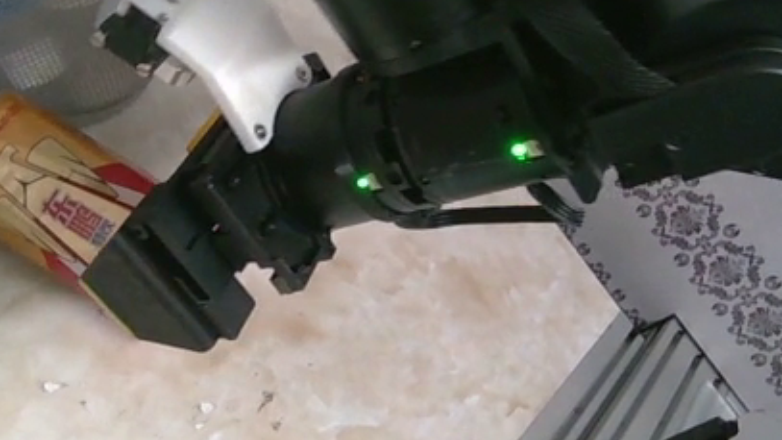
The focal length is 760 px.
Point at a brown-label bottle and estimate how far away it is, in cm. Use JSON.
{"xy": [20, 173], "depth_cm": 35.3}
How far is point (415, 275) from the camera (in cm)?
56.3
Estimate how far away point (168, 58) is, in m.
0.271
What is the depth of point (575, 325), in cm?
64.9
